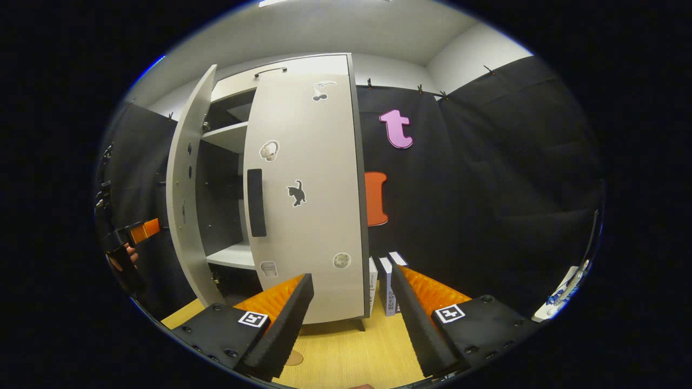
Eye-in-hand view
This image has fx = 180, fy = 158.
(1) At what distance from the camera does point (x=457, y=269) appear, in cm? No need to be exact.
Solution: Depth: 90 cm.
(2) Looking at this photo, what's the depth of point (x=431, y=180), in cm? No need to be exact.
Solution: Maybe 94 cm.
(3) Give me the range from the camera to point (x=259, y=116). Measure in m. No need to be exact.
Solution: About 0.35 m from the camera.
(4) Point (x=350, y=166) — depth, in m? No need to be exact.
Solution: Its depth is about 0.40 m.
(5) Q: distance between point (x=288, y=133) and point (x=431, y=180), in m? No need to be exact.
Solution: Straight line: 0.86 m.
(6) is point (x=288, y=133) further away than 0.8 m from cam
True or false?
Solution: False
